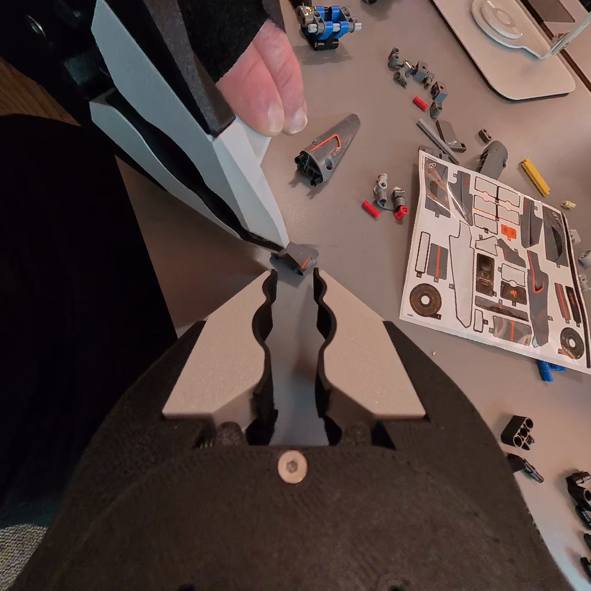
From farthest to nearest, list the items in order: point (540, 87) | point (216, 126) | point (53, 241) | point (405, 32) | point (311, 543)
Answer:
point (540, 87) → point (405, 32) → point (53, 241) → point (216, 126) → point (311, 543)

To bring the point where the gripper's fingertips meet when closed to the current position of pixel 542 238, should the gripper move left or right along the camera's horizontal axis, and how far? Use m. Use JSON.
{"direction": "right", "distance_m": 0.216}

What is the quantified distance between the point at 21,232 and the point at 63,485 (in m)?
0.237

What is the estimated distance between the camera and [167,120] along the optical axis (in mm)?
91

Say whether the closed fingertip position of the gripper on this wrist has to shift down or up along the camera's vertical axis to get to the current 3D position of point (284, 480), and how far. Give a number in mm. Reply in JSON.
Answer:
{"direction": "down", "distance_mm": 51}

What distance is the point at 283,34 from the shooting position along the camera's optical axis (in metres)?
0.102

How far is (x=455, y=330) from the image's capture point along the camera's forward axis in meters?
0.175

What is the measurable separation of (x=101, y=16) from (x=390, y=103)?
9.37 inches

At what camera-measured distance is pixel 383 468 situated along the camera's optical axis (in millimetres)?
49

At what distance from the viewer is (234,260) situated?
6.09 inches

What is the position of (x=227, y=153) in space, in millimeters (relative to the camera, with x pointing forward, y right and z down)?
(94, -26, -54)

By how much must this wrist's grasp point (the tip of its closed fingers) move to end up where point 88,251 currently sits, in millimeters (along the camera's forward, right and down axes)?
(88, -201, -27)

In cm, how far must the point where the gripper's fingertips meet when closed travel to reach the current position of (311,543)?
12.5

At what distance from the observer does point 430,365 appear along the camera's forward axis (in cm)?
7.6

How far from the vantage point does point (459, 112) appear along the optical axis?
10.01 inches

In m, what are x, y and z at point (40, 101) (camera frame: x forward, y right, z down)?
(0.562, -0.578, -0.439)

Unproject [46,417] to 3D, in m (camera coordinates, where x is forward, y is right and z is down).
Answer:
(0.213, -0.214, 0.105)

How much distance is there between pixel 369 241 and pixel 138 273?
24.3cm

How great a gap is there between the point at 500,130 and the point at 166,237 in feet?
1.132

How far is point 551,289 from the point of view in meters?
0.203

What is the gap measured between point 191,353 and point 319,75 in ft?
0.858

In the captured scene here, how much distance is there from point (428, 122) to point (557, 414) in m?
0.267

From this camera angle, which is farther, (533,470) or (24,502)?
(24,502)

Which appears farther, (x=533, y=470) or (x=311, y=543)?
(x=533, y=470)

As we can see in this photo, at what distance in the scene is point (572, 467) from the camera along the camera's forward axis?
170 millimetres

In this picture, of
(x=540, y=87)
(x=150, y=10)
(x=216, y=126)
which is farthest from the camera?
(x=540, y=87)

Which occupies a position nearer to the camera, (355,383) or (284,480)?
(284,480)
